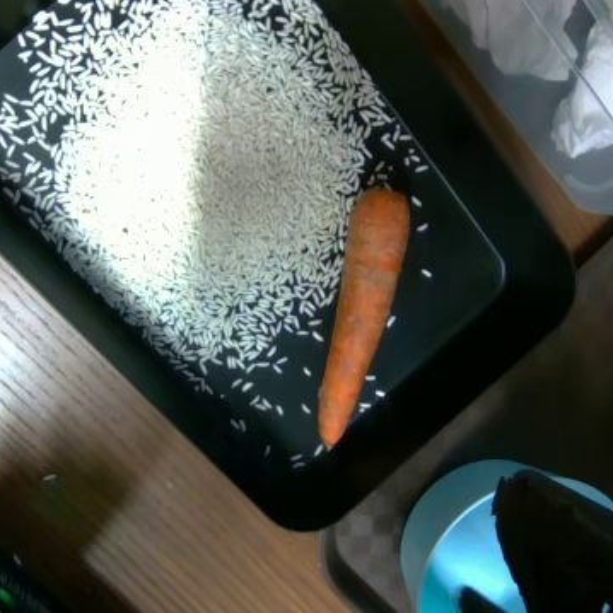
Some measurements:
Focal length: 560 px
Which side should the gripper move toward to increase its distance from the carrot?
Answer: left
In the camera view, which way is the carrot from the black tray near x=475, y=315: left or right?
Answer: left
